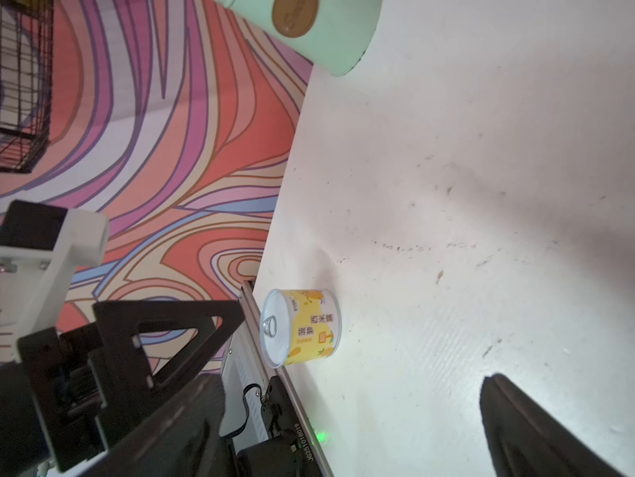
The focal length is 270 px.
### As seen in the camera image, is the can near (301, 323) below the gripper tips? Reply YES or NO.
NO.

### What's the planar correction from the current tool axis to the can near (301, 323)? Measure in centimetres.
Left 5.7 centimetres, then down 10.5 centimetres.

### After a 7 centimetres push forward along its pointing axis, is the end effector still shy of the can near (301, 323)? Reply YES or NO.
YES.

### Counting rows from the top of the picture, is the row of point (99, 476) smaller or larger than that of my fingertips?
Larger.

